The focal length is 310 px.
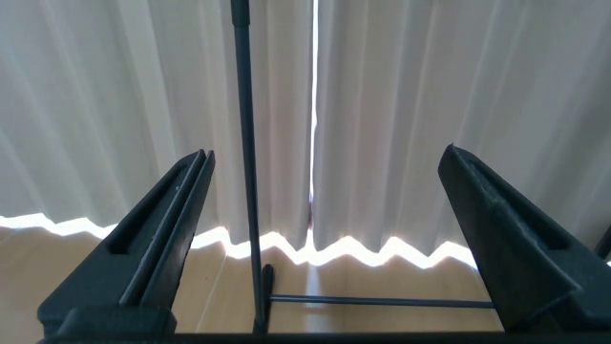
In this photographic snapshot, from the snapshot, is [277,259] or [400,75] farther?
[277,259]

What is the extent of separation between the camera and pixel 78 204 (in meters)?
1.103

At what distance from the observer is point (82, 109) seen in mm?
912

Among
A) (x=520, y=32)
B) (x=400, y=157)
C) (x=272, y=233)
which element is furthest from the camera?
(x=272, y=233)

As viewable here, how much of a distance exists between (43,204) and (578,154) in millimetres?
1709

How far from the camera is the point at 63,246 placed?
40.79 inches

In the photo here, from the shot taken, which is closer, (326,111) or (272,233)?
(326,111)

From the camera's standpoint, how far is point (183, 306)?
859 mm

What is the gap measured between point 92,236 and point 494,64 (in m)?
1.333

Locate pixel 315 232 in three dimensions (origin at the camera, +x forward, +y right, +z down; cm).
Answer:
(101.6, 3.6, 20.4)

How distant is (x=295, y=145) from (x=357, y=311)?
1.634ft

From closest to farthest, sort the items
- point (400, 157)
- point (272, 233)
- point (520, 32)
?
point (520, 32), point (400, 157), point (272, 233)

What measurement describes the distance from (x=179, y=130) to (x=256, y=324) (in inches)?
22.93

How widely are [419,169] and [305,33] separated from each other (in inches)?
18.94

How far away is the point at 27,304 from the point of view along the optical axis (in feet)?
2.824

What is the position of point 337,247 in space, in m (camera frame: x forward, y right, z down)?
(1.034, 0.110, 0.256)

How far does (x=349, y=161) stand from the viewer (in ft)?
2.940

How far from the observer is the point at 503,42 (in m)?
0.697

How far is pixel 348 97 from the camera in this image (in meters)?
0.805

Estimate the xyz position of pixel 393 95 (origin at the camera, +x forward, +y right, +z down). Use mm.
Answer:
(777, 224, -189)

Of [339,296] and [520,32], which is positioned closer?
[520,32]

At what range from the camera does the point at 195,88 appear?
0.843 metres

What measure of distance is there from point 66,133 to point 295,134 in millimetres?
724
